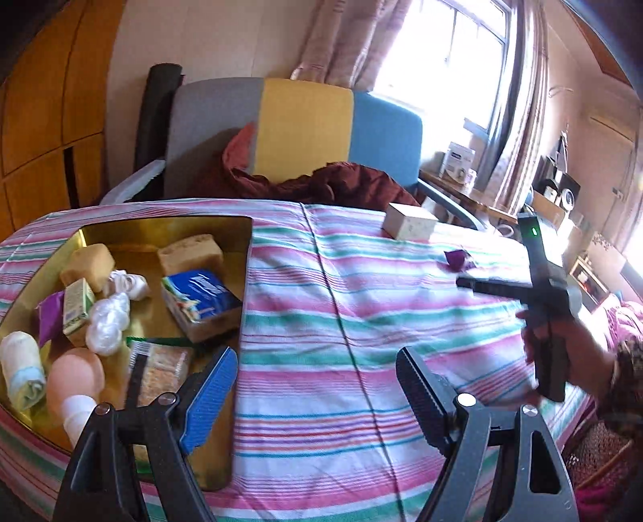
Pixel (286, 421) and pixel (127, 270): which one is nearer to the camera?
Pixel (286, 421)
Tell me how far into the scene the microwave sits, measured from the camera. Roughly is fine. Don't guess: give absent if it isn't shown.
absent
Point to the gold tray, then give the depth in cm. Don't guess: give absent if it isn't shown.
(169, 227), 27 centimeters
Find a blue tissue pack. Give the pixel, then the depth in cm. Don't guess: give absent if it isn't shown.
(201, 297), 19 centimeters
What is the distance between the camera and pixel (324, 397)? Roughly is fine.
17 centimeters
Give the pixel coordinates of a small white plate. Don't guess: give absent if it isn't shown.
absent
